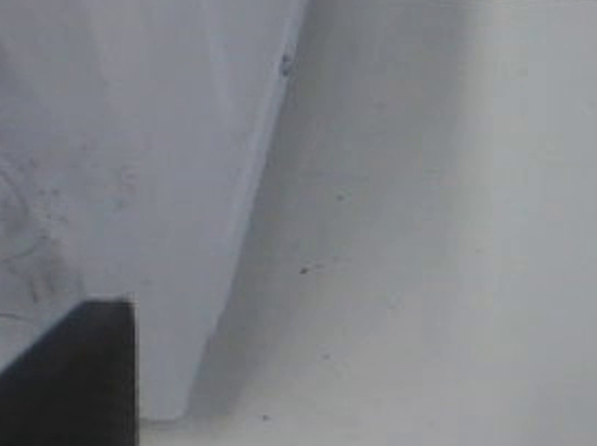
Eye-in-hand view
> Estimate depth: the point at 51,85. Measure in millimeters.
246 millimeters
> Can you tell if the point at 286,193 is closer to the camera than the point at 169,319?
No
> How far is the point at 341,263 from me, looking through this camera (millimeters)?
401 millimeters
> Distance of the point at 211,82 from the lens (millimeters)?
327 millimeters
> At what distance from the camera does the point at 421,299 appear (millimeters)?
388 millimeters
